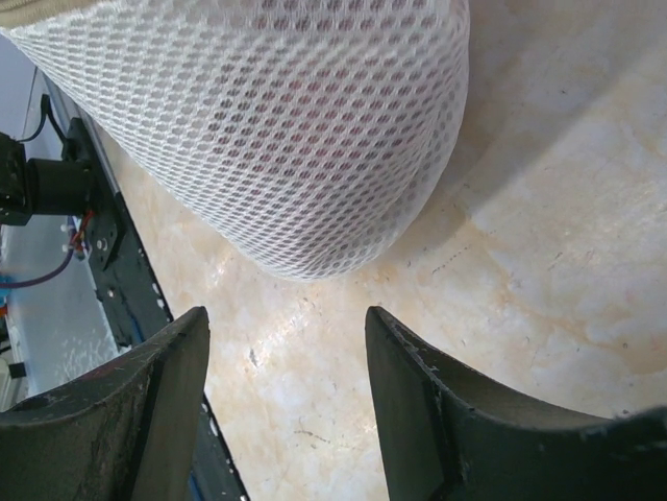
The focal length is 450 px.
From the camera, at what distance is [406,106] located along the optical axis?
5.43 inches

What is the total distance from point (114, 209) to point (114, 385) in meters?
0.434

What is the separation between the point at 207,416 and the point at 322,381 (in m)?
0.143

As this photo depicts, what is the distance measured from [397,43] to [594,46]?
0.308 feet

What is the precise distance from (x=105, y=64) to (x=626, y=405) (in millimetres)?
204

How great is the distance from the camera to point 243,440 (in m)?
0.331

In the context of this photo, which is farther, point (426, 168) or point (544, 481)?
point (426, 168)

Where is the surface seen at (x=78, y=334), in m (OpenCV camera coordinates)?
(-0.334, 0.110, 0.564)

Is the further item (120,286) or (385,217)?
(120,286)

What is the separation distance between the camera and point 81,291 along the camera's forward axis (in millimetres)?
546

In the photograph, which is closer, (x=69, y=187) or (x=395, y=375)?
(x=395, y=375)

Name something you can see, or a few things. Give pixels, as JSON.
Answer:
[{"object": "bag", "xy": [274, 125]}]

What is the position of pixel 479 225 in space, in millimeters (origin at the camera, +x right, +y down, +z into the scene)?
(64, -11, 203)

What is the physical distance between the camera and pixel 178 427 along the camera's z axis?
105mm

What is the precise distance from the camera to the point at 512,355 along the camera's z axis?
19.6 centimetres

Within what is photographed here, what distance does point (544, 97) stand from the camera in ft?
0.603

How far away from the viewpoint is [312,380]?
0.916ft

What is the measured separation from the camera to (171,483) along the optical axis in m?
0.099
